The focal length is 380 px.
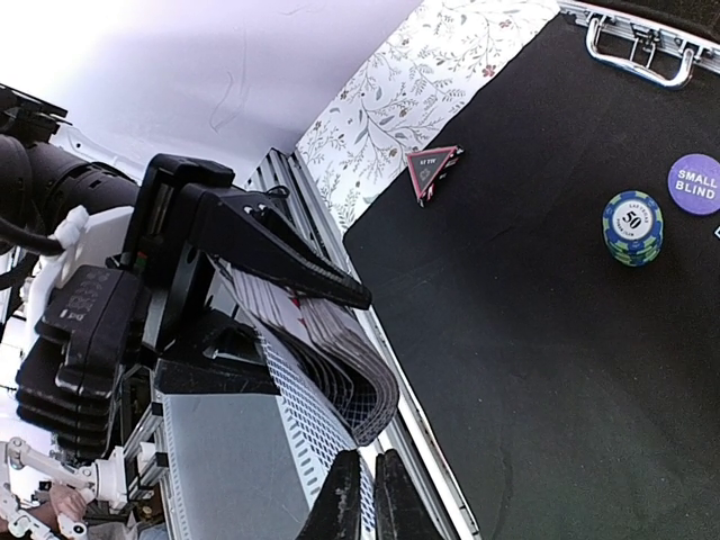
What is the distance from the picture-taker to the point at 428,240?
1.130 ft

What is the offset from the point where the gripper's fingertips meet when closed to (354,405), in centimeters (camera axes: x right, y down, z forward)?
(-0.4, -0.4, 3.5)

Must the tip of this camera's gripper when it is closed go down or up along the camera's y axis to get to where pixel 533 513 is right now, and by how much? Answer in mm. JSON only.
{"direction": "down", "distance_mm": 112}

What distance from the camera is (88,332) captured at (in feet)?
0.23

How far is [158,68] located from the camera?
0.48 metres

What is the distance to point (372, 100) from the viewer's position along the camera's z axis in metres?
0.48

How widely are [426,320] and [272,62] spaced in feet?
1.56

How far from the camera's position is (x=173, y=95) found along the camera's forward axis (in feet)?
1.71

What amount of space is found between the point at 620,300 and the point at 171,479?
2.405 ft

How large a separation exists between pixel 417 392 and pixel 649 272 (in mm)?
200

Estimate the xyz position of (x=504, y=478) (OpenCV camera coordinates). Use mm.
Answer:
(100, 147, 228)

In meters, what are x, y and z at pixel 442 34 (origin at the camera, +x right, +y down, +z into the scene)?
(0.105, -0.302, 0.426)

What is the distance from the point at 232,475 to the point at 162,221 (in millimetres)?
442

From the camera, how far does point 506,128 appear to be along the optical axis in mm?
318

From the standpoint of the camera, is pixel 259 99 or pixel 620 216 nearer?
pixel 620 216

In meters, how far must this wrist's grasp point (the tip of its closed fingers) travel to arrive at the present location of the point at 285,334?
0.05

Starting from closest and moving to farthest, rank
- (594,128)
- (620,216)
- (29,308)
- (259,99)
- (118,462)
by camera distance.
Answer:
(29,308), (620,216), (594,128), (259,99), (118,462)

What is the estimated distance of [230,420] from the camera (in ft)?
1.58

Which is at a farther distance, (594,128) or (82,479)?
(82,479)

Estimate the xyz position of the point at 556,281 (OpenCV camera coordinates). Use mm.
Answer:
(139, 10, 250)

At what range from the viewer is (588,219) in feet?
0.80

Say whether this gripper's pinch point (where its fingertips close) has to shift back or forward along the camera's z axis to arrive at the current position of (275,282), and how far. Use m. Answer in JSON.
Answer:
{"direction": "forward", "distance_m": 0.053}

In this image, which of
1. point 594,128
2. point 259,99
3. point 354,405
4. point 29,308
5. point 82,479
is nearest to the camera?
point 29,308

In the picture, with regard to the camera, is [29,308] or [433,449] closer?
[29,308]

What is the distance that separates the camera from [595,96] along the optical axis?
0.852 feet

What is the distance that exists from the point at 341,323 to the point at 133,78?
0.58m

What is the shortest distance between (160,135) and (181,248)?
1.800ft
